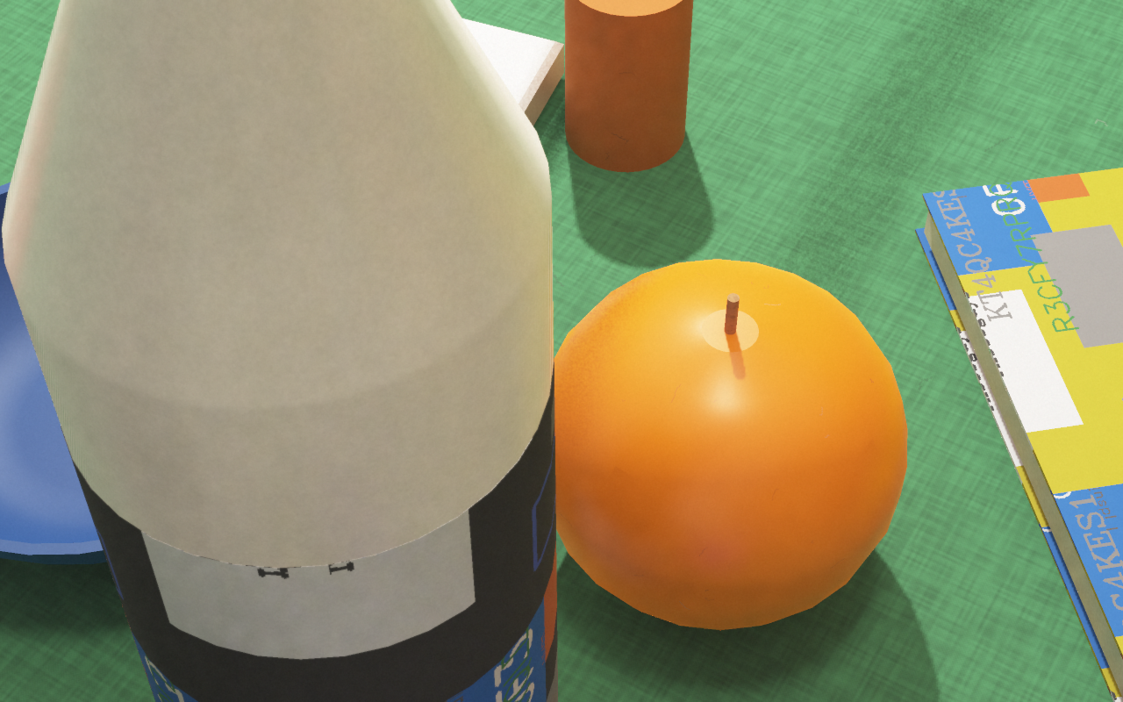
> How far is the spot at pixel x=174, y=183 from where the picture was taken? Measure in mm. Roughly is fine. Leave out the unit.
217
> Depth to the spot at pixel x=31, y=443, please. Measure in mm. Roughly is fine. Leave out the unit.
455
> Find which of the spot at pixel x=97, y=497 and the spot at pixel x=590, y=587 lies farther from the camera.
spot at pixel x=590, y=587
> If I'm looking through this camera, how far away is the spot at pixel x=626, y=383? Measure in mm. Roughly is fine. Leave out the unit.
380
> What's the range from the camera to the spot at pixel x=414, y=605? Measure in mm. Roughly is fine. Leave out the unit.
272
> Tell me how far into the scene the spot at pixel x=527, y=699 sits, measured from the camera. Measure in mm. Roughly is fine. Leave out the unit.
322
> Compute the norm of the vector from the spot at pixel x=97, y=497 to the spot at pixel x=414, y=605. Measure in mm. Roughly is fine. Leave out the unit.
49
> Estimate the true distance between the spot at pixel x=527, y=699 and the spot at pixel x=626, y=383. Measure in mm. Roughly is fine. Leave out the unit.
82
